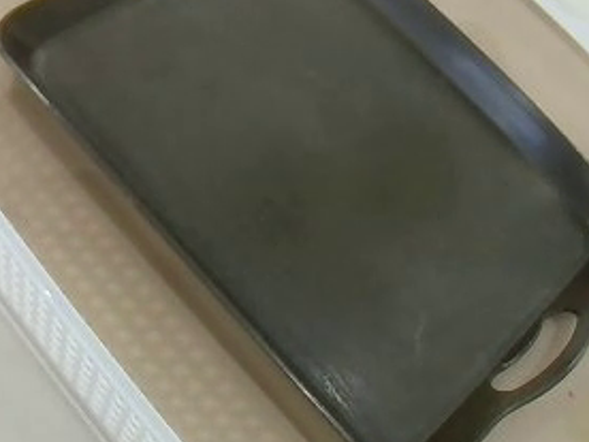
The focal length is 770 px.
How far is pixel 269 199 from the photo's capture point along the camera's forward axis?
48.1 centimetres

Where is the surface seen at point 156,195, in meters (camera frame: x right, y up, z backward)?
(-0.083, 0.016, -0.462)

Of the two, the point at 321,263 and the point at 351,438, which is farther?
the point at 321,263

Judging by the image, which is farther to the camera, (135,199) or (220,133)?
(220,133)

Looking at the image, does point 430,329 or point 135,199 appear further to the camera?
point 430,329

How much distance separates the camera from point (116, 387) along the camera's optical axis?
13.24 inches

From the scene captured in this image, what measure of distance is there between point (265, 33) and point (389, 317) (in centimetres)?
22.0

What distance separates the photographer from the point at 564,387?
1.594 feet

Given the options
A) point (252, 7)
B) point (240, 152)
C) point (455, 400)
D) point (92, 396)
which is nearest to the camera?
point (92, 396)

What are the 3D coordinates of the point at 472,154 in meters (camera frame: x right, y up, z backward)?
(0.127, 0.048, -0.543)

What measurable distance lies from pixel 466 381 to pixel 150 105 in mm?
264

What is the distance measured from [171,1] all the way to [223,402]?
0.938 ft

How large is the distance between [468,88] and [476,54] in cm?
2.7

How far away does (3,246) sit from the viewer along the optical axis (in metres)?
0.359

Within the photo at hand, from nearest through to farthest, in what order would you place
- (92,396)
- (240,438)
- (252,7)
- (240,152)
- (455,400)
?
(92,396), (240,438), (455,400), (240,152), (252,7)

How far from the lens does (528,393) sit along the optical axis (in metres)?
0.436

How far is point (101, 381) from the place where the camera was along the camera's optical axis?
349mm

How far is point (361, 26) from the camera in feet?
1.866

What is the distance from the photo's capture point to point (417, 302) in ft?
1.564

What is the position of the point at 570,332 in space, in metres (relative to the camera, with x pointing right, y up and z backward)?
(0.185, -0.071, -0.490)

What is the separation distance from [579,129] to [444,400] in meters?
0.270

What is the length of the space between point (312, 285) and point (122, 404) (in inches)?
6.20

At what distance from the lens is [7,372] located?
0.392m
